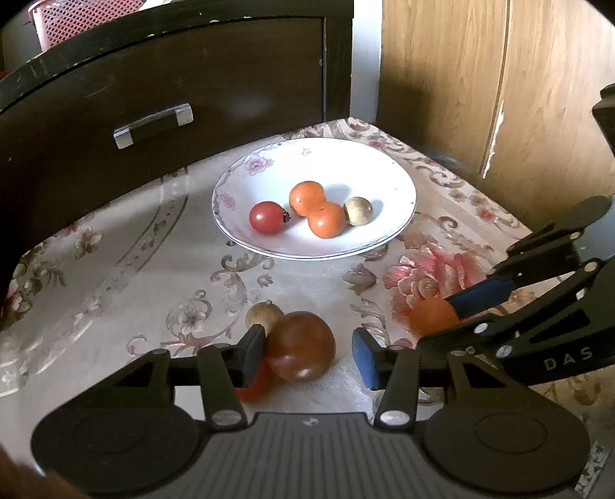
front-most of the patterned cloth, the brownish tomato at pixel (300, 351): the brownish tomato
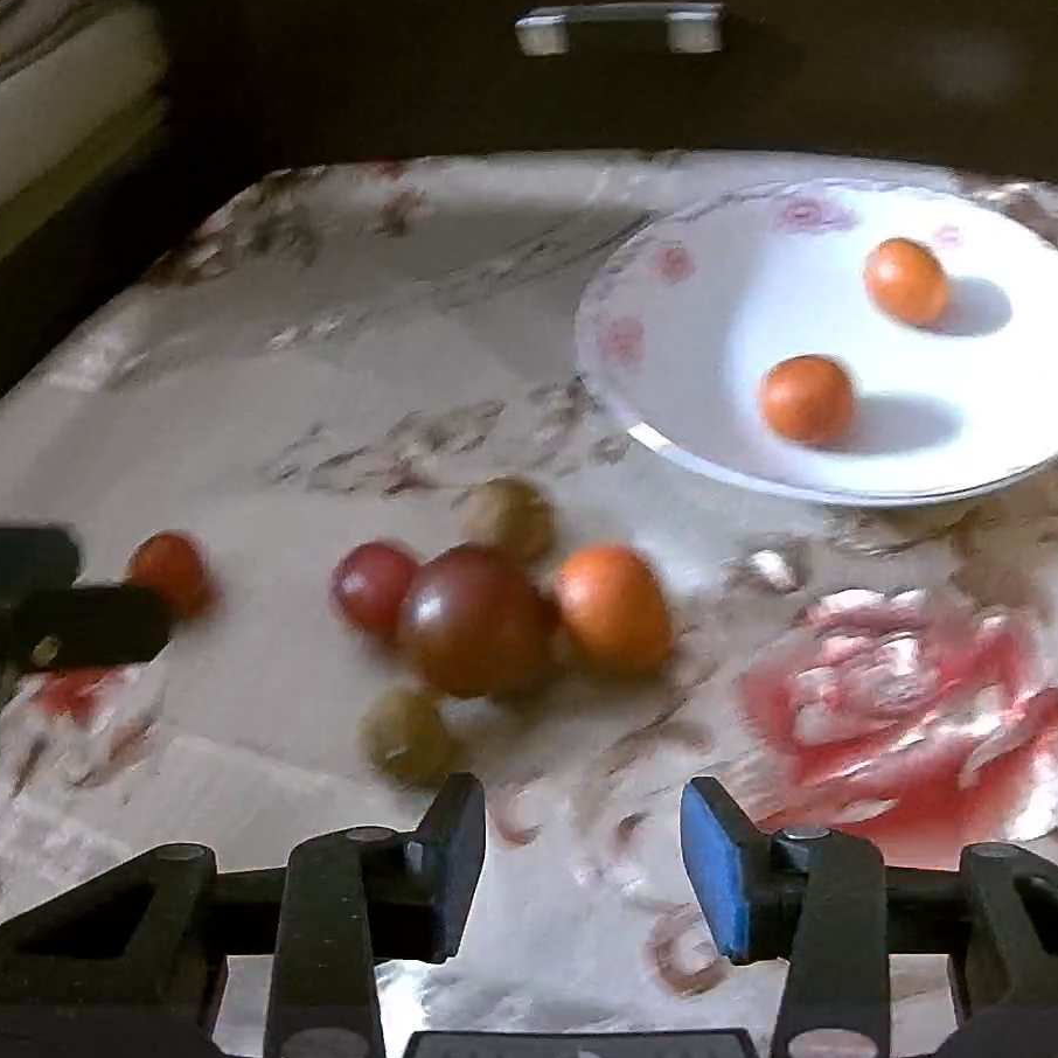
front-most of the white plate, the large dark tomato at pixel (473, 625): the large dark tomato
